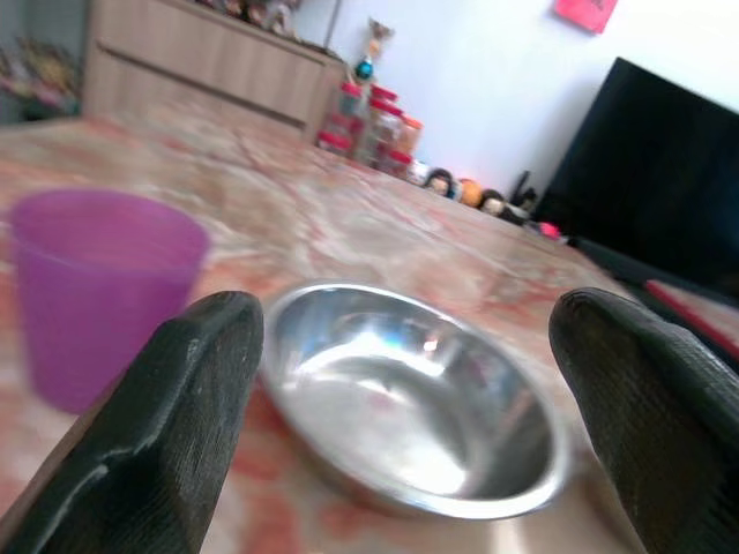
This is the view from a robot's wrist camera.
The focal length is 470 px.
depth of pixel (42, 409) - 202 millimetres
pixel (142, 222) camera distance - 219 millimetres
pixel (532, 411)-to-pixel (475, 218) depth gap - 621 millimetres
